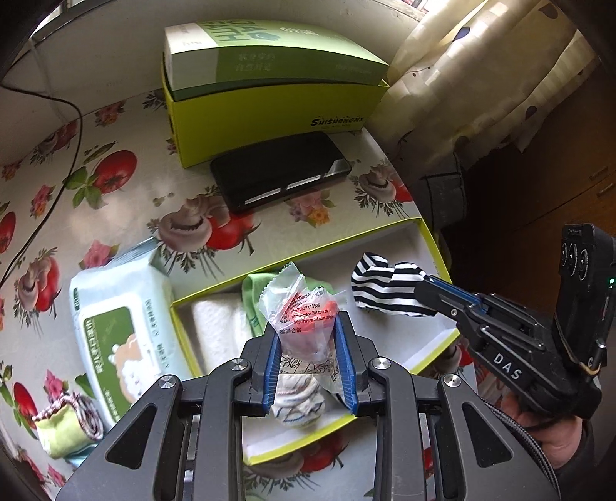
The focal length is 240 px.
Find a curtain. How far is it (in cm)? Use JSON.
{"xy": [461, 96], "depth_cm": 25.5}
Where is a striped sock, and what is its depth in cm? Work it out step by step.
Location: (379, 283)
Edges: (389, 314), (400, 261)
Size in the image = √((400 − 389)² + (314 − 261)²) = 54 px
Physical size ≈ 4.5 cm
Distance = focal length × physical size / size in the image = 240 × 4.5 / 54 = 20.0 cm
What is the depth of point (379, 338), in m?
0.235
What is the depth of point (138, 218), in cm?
20.3
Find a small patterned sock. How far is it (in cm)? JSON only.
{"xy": [297, 401], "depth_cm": 15.7}
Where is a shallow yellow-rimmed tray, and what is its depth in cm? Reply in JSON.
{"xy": [431, 247], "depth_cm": 26.1}
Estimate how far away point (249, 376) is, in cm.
7.6
